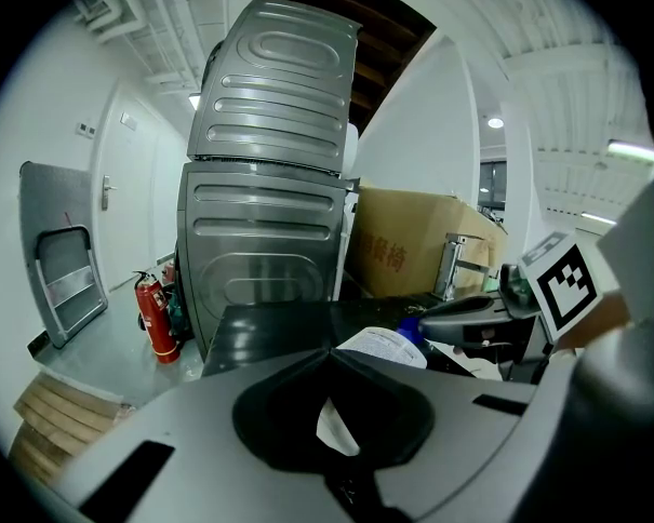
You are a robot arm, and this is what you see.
Q: Tell me the distance from the camera to point (379, 314). Report lengths in millimetres. Just the number.
A: 278
Q: Tell me the distance from the camera to point (454, 284). Report lengths in millimetres. Just the number.
A: 358
Q: Tell me the distance from the camera to point (190, 259). Report lengths in millimetres. Just the number.
A: 391
Q: Tell me the distance from the camera to point (248, 223). Report lengths in millimetres. Just the number.
A: 431
Q: Tell me the distance from the camera to point (408, 146). Report lengths in millimetres. Just the number.
A: 1124
Q: Tell me the distance from the camera to point (199, 204). Report lengths in millimetres. Just the number.
A: 368
